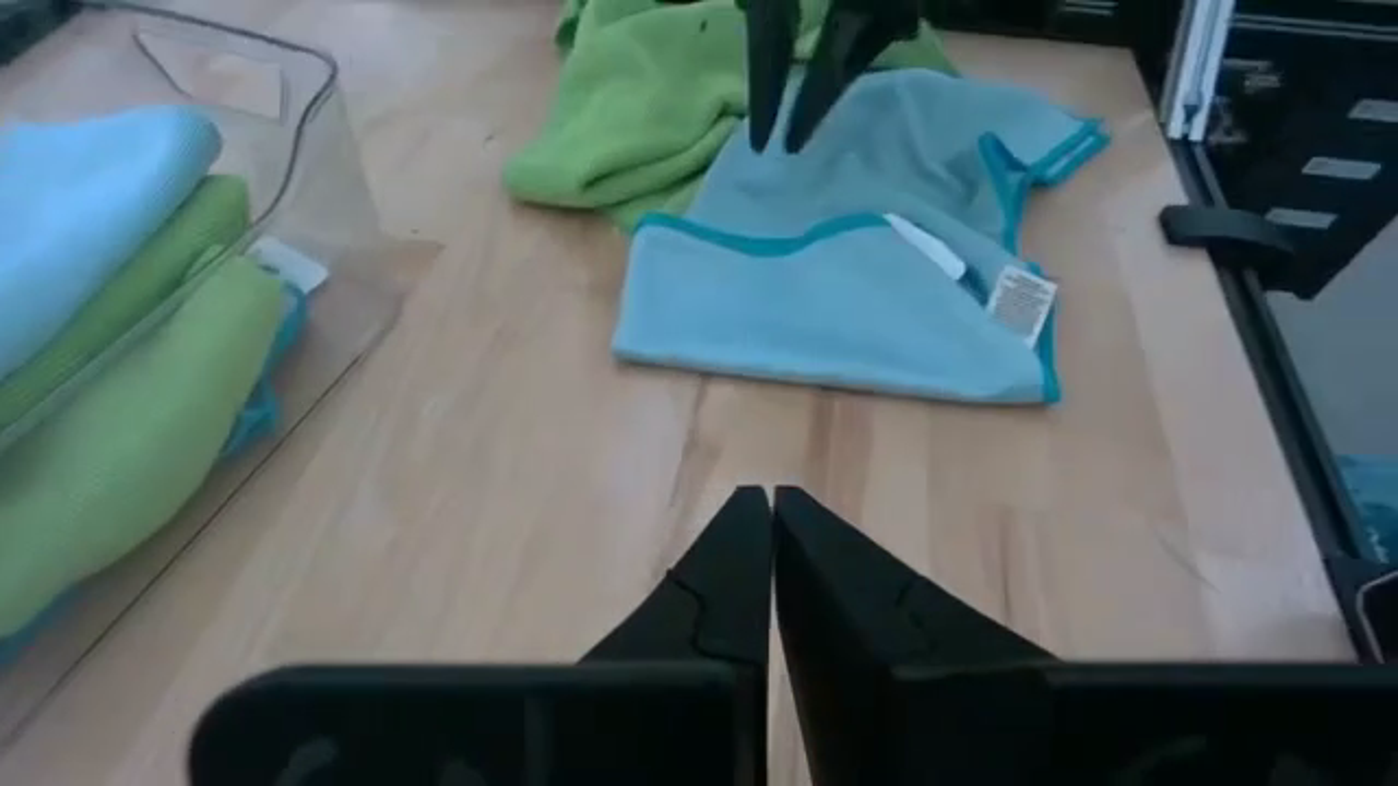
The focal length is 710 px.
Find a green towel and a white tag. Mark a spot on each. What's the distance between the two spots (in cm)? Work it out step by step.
Green towel: pixel (103, 470), depth ≈ 22.0 cm
White tag: pixel (1021, 298), depth ≈ 29.9 cm
Offset in the image plane ≈ 33.1 cm
Depth offset = 29.9 - 22.0 = 7.9 cm
Distance = √(offset in the image plane² + depth offset²) = √(33.1² + 7.9²) = 34.0 cm
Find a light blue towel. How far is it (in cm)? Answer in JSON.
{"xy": [99, 175], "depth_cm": 25.5}
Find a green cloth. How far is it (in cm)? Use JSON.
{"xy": [647, 112], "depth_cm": 37.0}
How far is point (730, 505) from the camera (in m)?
0.10
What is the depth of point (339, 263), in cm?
33.9
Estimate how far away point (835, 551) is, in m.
0.08
